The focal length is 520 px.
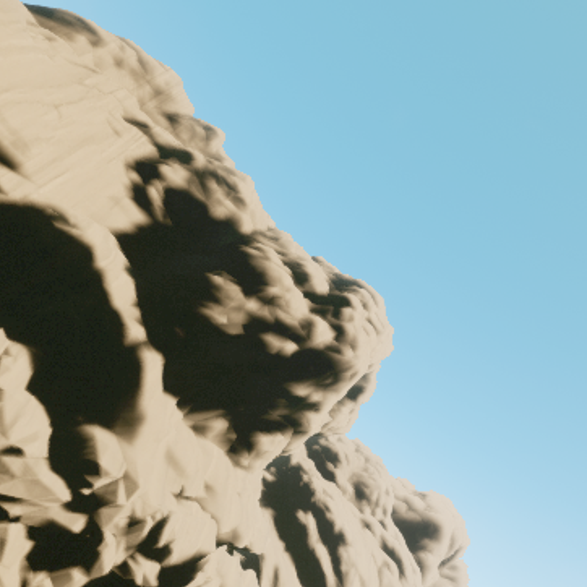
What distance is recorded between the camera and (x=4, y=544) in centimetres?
1711

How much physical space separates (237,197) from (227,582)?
2374 cm

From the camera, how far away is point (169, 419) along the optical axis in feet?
80.2

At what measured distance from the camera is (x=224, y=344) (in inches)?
1086

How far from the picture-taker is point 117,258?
81.7 feet

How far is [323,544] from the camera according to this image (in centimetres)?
4499

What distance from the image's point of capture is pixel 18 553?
17383 millimetres

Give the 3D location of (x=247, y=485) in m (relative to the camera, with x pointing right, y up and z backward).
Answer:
(-2.37, -10.09, -27.32)

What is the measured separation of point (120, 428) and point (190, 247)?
1401cm

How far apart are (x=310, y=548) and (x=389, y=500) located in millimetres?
18669

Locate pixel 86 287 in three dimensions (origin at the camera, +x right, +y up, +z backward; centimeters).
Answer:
(-907, 23, -2371)

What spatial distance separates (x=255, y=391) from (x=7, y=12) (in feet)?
74.2

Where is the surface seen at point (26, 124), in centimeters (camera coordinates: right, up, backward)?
(-1231, 785, -2523)

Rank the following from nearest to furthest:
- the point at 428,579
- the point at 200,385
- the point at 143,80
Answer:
the point at 200,385
the point at 143,80
the point at 428,579

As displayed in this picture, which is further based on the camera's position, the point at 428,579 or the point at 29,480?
the point at 428,579

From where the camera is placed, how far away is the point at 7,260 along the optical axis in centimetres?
2262

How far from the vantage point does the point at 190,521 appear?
2191 centimetres

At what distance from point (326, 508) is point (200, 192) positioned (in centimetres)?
3178

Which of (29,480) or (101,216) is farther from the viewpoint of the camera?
(101,216)

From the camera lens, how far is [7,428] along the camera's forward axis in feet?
63.2

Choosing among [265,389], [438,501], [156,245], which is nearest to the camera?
[265,389]

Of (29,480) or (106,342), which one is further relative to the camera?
(106,342)

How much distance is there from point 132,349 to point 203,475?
665 cm
